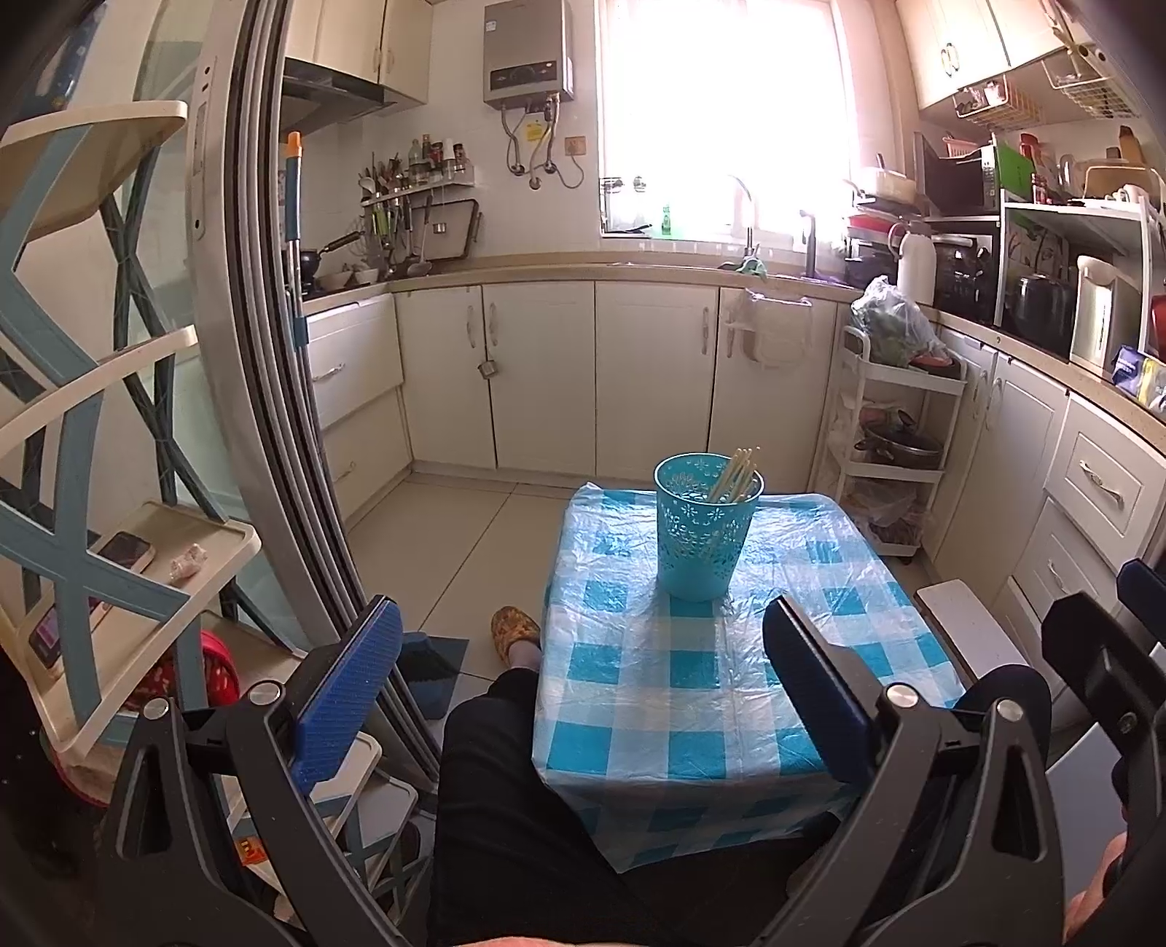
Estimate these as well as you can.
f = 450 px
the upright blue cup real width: 10.9 centimetres
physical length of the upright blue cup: 19.2 centimetres
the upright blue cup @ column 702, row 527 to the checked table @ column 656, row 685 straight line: 18.1 centimetres
